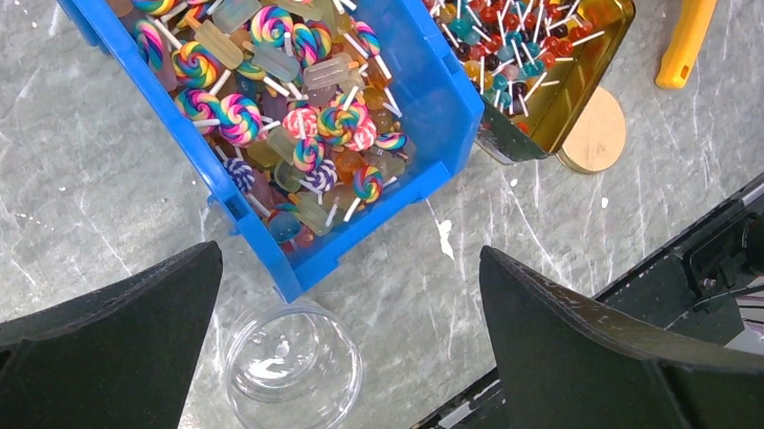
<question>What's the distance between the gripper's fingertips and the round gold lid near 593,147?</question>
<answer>13.9 inches</answer>
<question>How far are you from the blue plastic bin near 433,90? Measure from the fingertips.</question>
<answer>6.1 inches</answer>
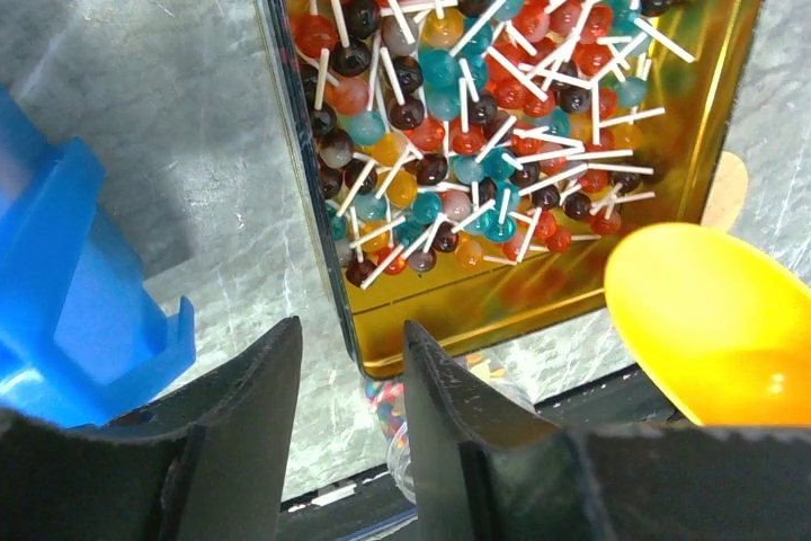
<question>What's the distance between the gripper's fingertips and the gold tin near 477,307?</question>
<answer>4.4 inches</answer>
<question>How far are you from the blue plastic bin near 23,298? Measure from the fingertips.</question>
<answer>3.3 inches</answer>
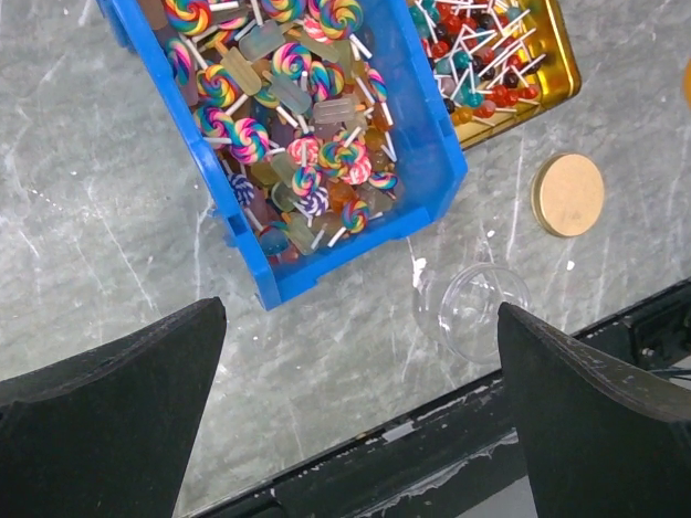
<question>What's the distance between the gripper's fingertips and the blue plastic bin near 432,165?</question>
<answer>7.8 inches</answer>
